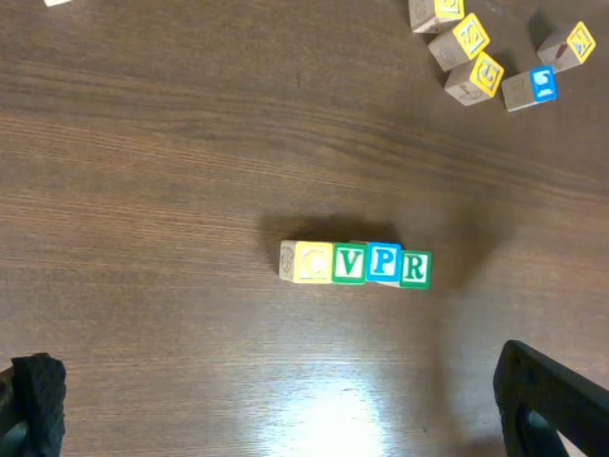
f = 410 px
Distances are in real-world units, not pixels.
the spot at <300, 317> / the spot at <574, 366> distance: 33 centimeters
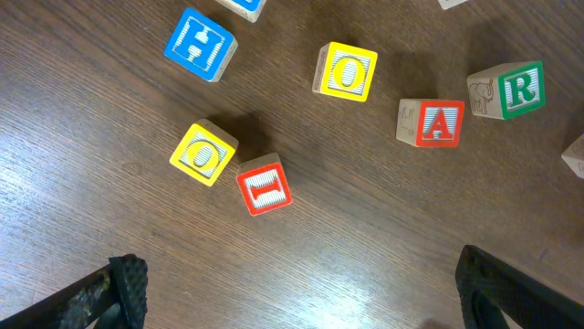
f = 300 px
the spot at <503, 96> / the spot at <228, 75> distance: 18 centimeters
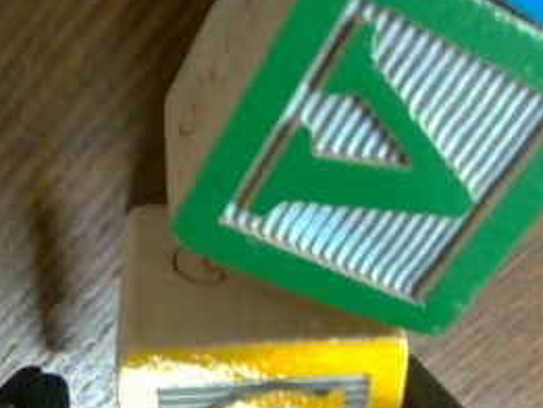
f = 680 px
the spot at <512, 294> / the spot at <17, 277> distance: 7 centimeters
